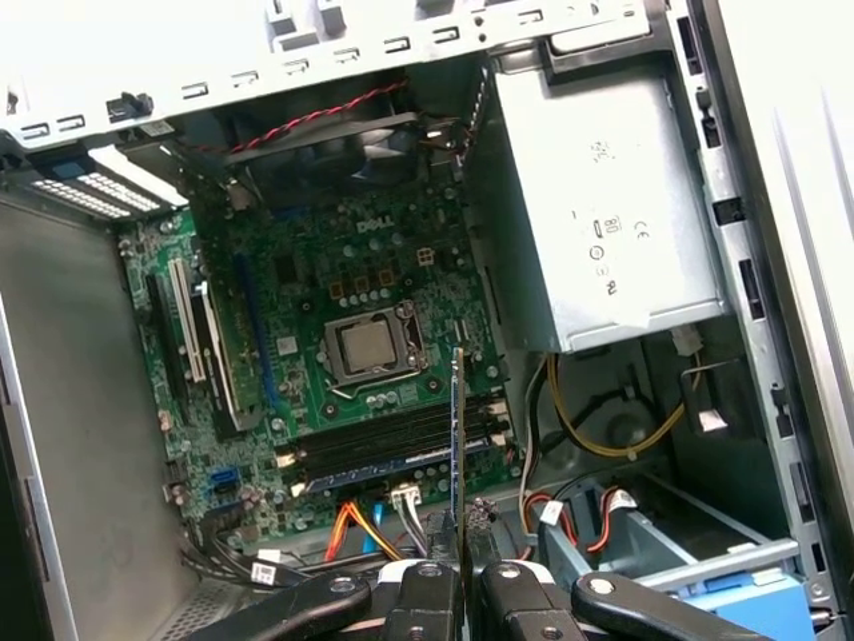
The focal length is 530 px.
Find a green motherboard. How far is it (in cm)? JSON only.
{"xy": [339, 303], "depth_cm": 37.7}
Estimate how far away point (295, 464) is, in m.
0.363
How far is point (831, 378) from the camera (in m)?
0.224
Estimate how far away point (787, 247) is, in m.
0.223
